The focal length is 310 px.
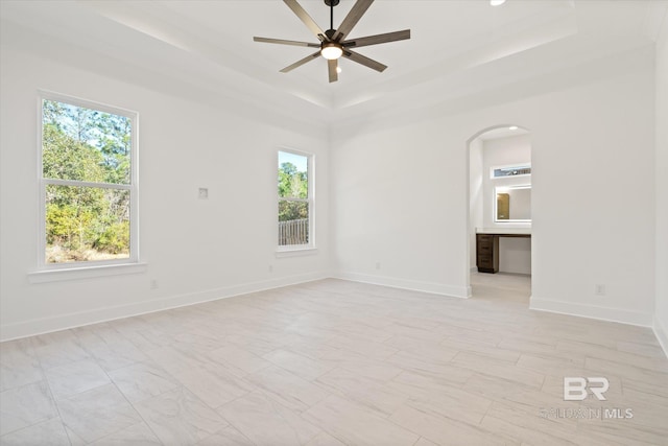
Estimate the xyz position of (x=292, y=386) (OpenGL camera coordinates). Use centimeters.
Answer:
(-28, -111, -214)

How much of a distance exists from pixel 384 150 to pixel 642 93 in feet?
10.9

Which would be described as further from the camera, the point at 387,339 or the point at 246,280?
the point at 246,280

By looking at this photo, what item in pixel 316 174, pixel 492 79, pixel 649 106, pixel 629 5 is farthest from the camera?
pixel 316 174

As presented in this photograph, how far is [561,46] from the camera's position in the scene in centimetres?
351

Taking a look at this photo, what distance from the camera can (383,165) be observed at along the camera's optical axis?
5.69 m

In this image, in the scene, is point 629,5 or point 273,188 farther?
point 273,188

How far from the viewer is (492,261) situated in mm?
6926

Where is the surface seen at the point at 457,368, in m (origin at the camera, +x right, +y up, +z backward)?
(0.95, -1.11, -2.41)

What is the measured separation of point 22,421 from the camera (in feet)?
5.77

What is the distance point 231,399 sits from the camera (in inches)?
77.7

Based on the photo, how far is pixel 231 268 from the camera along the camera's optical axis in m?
4.82

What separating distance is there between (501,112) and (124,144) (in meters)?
4.96

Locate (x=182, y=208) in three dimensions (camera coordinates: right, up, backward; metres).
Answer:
(-2.06, 0.20, -4.27)

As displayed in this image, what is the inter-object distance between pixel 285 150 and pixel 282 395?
14.7 ft

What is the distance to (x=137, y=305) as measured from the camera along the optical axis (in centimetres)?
382

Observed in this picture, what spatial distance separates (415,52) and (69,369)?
5045 mm

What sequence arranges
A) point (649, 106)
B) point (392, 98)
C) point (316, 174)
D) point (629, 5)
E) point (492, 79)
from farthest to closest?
point (316, 174) → point (392, 98) → point (492, 79) → point (649, 106) → point (629, 5)

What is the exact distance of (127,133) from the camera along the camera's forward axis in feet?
12.6

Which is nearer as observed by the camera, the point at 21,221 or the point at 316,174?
the point at 21,221

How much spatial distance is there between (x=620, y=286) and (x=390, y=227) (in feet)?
10.1

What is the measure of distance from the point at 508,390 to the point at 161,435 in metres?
2.11

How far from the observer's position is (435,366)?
2.45m
